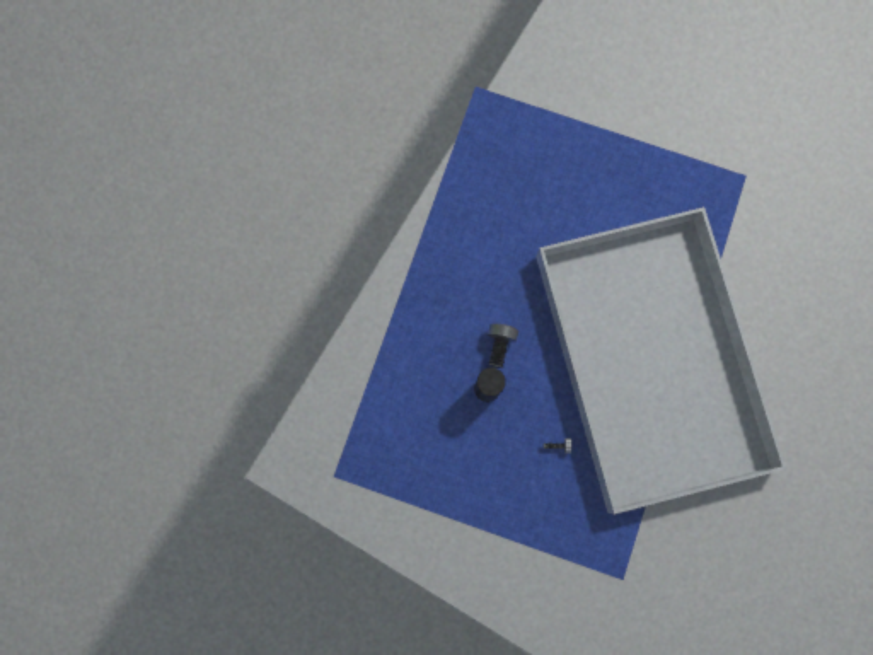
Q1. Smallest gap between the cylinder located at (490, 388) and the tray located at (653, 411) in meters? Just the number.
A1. 0.071

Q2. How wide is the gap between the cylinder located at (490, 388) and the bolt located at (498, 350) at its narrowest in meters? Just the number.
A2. 0.008

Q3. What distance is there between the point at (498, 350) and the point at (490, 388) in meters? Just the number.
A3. 0.062

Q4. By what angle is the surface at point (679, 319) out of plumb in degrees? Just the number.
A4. 90

